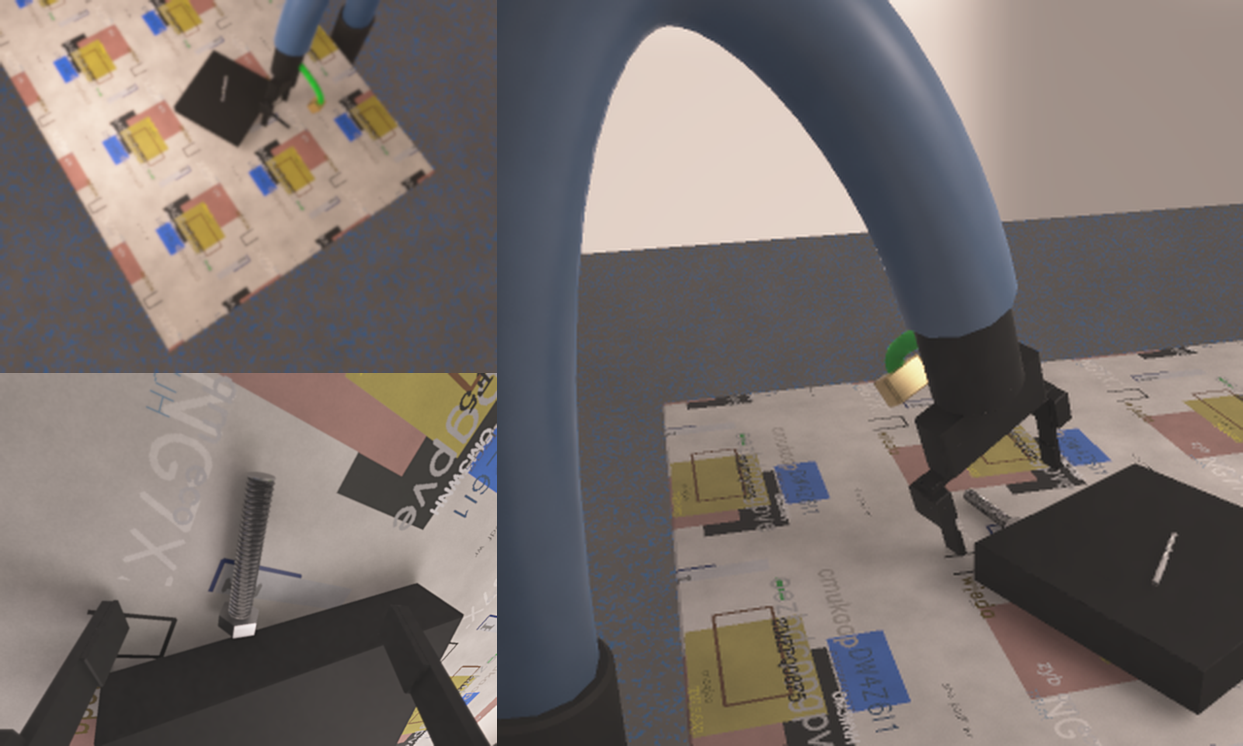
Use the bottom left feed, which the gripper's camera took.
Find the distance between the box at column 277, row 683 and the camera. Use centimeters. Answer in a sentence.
Looking through the camera, the box at column 277, row 683 is about 11.2 cm away.
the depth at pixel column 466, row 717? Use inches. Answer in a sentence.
Seen from the camera, pixel column 466, row 717 lies at a depth of 2.6 in.
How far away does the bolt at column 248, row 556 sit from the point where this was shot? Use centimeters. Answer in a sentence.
Looking through the camera, the bolt at column 248, row 556 is about 9.8 cm away.
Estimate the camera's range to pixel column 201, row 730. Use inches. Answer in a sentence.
From where the picture was taken, pixel column 201, row 730 is about 4.3 in away.
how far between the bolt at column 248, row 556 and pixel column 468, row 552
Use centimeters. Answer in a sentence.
Measured in 3D, the distance from the bolt at column 248, row 556 to pixel column 468, row 552 is 15.0 cm.
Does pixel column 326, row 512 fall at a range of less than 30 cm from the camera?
yep
